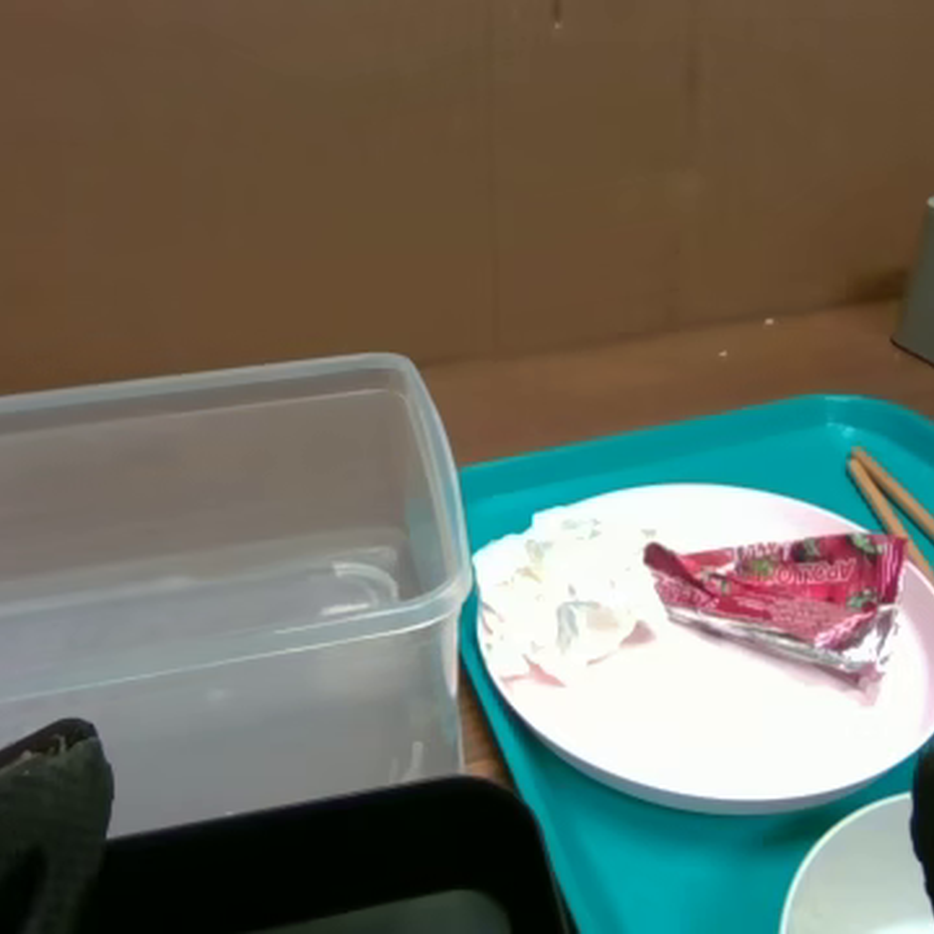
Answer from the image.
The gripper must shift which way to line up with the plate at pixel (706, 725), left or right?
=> right
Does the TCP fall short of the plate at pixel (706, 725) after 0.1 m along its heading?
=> yes
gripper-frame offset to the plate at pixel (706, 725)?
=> right by 0.070 m, down by 0.147 m, forward by 0.165 m
